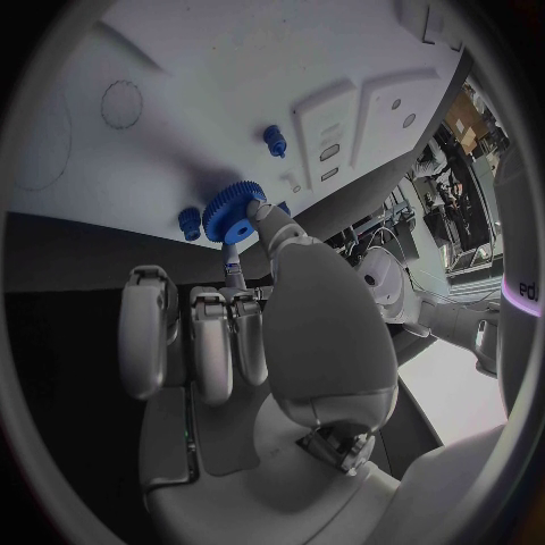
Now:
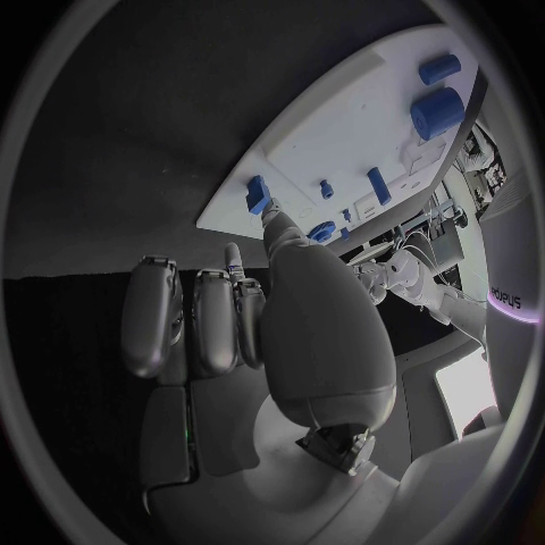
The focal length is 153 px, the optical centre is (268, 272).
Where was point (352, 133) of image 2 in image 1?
out of view
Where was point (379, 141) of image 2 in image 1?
out of view
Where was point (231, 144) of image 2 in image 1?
out of view
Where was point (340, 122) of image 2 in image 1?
out of view
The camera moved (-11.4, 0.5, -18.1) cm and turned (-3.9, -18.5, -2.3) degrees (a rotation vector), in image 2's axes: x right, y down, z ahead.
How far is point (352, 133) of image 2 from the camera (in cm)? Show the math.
In image 1: out of view, so can't triangulate
Depth ≈ 9.6 cm
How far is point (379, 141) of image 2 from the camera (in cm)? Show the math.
In image 1: out of view, so can't triangulate
Depth ≈ 10.6 cm
